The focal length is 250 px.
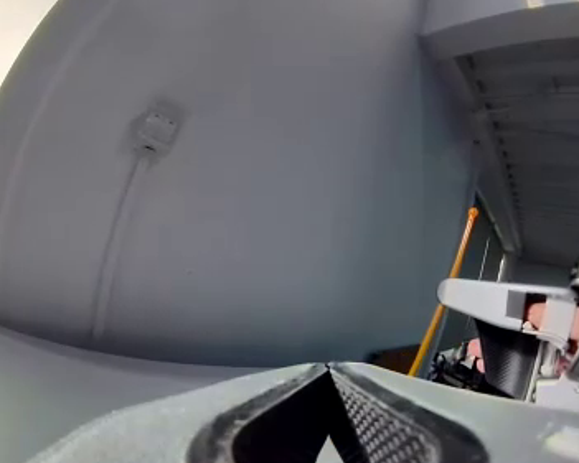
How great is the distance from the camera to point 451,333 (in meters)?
2.400

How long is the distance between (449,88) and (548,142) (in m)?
1.179

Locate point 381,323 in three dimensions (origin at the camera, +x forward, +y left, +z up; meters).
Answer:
(1.116, -0.448, -0.457)

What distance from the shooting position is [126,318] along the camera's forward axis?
53.5 centimetres

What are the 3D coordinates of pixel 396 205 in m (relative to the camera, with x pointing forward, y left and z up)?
(1.078, -0.491, 0.128)

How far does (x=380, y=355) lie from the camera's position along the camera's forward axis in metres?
1.106

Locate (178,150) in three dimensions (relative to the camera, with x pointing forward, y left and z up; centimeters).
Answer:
(57.6, 26.6, 19.3)

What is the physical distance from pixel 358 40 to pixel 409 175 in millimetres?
650

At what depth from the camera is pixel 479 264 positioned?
2.680 m

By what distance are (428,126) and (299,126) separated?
34.46 inches

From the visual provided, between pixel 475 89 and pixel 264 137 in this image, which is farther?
pixel 475 89

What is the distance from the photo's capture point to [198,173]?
608 millimetres

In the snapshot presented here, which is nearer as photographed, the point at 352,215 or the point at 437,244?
the point at 352,215

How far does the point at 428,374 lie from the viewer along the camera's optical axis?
1645mm

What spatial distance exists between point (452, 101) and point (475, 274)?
7.738 ft

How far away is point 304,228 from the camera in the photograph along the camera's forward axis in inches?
31.35

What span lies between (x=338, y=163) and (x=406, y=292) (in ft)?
2.718

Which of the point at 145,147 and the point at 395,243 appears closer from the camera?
the point at 145,147

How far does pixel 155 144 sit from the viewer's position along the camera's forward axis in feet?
1.767

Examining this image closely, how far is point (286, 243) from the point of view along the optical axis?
2.511ft

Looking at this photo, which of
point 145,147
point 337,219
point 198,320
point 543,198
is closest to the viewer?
point 145,147

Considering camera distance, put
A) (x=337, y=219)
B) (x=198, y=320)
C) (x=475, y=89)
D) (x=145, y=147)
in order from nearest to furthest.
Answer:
(x=145, y=147) < (x=198, y=320) < (x=337, y=219) < (x=475, y=89)

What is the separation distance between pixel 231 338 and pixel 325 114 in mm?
768
